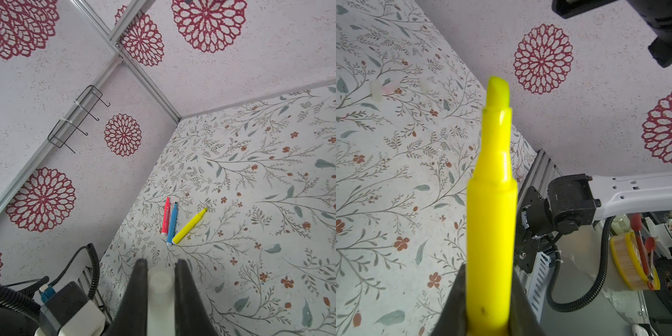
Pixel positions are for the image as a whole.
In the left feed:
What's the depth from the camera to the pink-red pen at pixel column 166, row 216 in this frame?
565 millimetres or so.

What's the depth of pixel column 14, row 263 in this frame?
605 millimetres or so.

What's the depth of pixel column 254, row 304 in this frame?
318 millimetres or so.

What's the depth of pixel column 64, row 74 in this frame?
654 millimetres or so.

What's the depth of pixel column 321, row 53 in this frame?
450 millimetres or so.

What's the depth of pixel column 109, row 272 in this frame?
619 millimetres or so.

